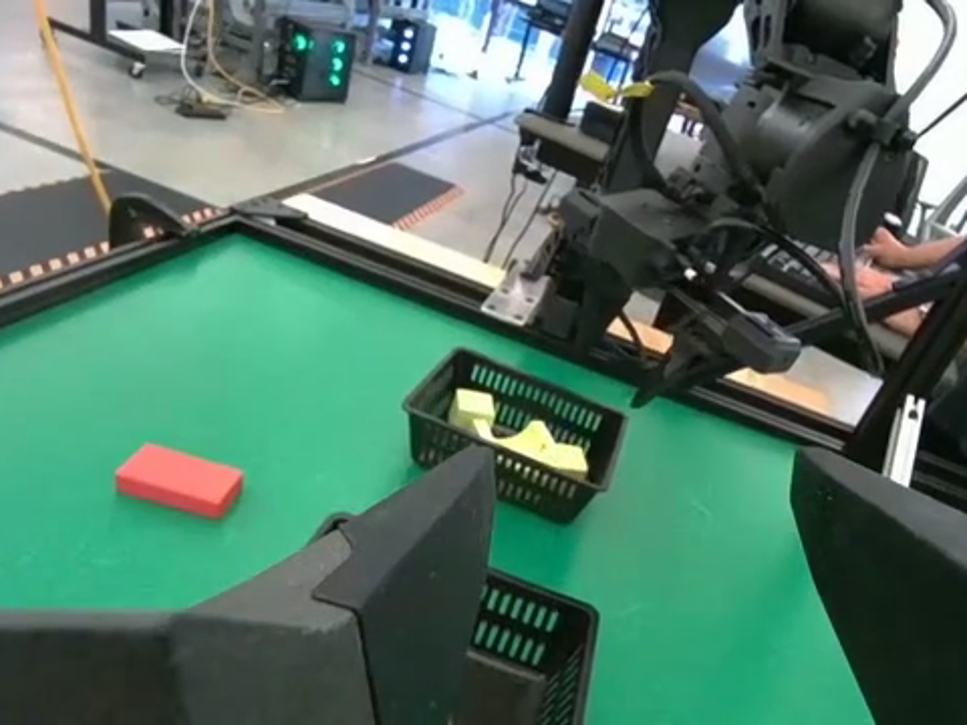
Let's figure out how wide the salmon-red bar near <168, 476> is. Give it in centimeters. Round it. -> 3 cm
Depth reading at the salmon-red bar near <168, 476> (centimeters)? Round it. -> 40 cm
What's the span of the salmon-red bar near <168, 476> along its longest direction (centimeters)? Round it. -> 7 cm
